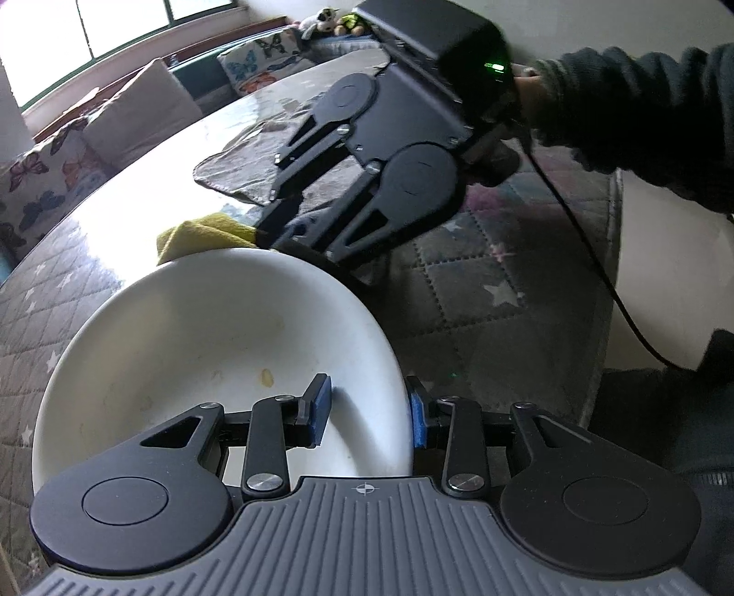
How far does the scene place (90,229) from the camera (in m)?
0.35

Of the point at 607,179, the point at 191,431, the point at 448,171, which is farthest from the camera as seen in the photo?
the point at 607,179

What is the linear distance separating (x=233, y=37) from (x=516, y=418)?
269.7 centimetres

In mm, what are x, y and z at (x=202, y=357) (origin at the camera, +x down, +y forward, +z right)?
(34, 188, -98)

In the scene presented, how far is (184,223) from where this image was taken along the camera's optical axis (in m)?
0.20

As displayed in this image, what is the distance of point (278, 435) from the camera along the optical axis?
82 millimetres

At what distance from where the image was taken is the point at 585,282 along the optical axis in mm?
205

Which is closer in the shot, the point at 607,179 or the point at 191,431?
the point at 191,431

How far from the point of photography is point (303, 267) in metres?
0.17

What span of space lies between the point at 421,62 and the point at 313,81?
59.0 centimetres

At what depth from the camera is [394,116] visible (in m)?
0.17

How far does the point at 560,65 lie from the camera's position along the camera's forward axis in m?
0.17

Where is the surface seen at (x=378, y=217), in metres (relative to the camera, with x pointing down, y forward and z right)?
(-0.043, 0.172, 0.006)

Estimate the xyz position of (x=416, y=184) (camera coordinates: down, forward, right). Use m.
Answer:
(-0.057, 0.161, 0.025)

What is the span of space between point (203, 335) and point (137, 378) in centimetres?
5.5

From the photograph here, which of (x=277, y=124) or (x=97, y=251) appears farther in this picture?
(x=277, y=124)

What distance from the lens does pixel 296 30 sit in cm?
180.5

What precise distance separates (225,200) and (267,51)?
2012 mm

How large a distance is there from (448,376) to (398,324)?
0.04 meters

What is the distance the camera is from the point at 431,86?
0.16 m

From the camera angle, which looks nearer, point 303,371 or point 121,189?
point 303,371

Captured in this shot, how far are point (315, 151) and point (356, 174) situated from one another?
0.12 meters

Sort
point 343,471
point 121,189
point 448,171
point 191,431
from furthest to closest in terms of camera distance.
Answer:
point 121,189, point 448,171, point 343,471, point 191,431
